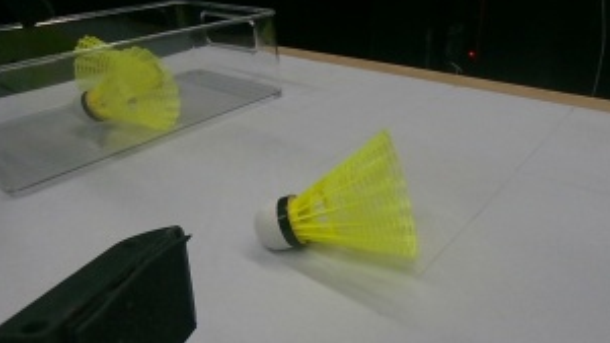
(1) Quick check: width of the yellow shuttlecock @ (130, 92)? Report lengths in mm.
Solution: 52 millimeters, roughly.
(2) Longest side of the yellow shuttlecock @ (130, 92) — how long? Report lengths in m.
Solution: Maybe 0.073 meters.
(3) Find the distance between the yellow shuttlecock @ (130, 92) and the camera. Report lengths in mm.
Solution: Maybe 318 millimeters.
